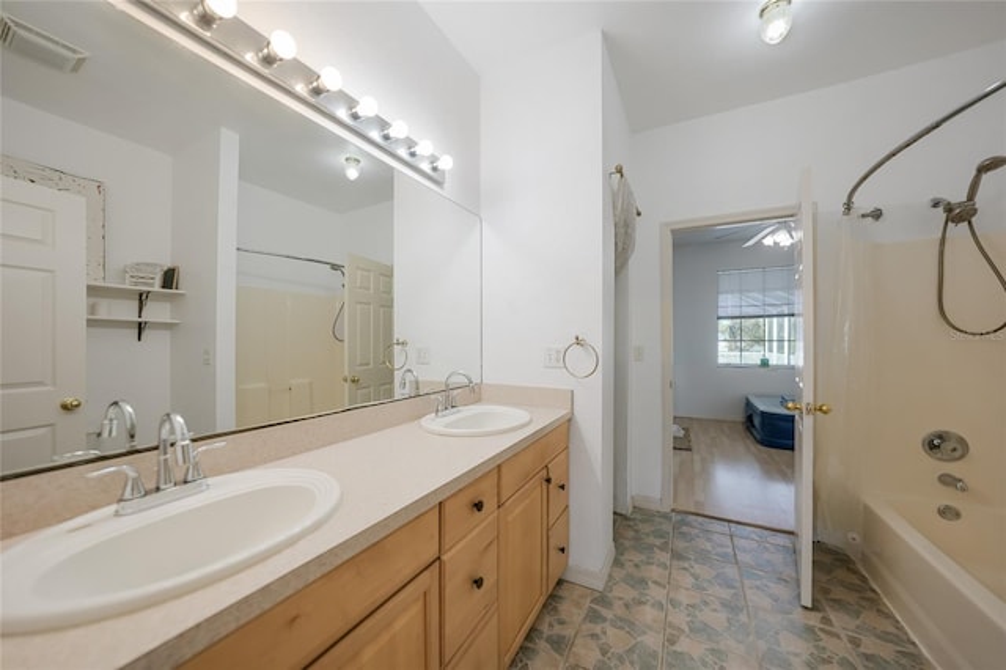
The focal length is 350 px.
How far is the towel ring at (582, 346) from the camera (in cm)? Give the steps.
Edge pixels: (579, 335), (579, 379)
Physical span ≈ 22.1 cm
Span in pixels = 379 − 335 = 44 px
Distance from the camera = focal length × physical span ÷ span in pixels = 350 × 22.1 ÷ 44 = 175.8 cm
